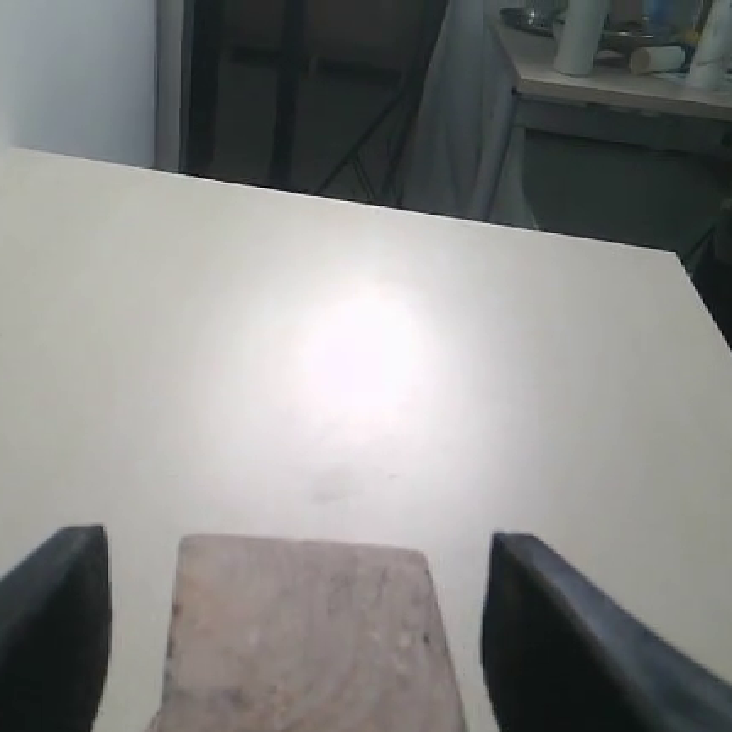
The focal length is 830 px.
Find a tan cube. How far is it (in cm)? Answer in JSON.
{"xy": [310, 700], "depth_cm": 10.3}
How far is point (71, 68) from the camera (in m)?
1.01
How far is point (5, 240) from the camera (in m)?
0.69
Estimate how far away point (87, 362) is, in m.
0.56
